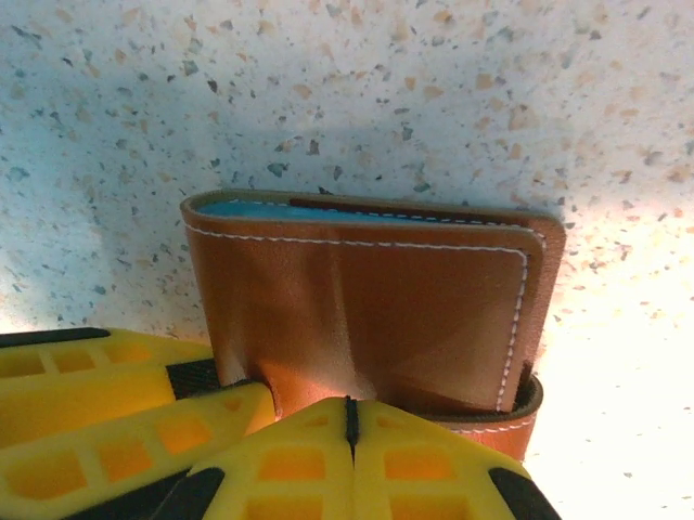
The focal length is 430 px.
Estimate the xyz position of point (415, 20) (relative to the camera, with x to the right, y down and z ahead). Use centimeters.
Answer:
(1.2, -4.3, 7.5)

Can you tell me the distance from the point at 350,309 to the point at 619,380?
72mm

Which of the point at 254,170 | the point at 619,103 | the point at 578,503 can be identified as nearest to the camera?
the point at 619,103

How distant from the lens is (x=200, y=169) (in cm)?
9.8

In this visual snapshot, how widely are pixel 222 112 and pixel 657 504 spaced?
0.523 feet

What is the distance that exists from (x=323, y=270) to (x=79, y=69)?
0.070m

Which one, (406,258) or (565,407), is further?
(565,407)

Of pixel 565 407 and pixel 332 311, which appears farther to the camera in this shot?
pixel 565 407

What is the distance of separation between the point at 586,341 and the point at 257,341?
7.8cm

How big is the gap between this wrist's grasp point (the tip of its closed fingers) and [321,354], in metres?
0.016

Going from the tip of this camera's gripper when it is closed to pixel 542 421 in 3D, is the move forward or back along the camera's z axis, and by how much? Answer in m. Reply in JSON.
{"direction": "forward", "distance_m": 0.023}

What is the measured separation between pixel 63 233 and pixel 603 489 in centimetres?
17.2

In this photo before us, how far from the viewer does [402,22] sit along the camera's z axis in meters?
0.075

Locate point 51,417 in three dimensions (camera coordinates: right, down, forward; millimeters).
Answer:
(-64, 33, 91)

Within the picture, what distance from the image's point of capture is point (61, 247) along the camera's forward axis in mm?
119

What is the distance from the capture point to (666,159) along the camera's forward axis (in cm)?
7.8

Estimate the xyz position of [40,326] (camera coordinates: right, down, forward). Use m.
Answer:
(-0.102, 0.021, 0.139)

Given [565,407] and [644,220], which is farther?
[565,407]

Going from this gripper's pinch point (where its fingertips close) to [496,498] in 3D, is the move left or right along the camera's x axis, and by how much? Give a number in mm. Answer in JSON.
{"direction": "right", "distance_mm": 18}

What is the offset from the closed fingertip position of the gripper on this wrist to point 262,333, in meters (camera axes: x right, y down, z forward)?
(-0.021, -0.019, 0.004)

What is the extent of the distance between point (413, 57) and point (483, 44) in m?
0.012

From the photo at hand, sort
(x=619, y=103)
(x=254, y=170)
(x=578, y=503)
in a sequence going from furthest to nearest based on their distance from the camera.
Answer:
(x=578, y=503) > (x=254, y=170) > (x=619, y=103)

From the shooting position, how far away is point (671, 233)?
8.4 centimetres

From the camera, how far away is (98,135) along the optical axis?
0.099 m

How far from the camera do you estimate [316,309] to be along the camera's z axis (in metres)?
0.090

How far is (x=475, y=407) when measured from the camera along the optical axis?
0.094 metres

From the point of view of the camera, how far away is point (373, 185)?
0.092m
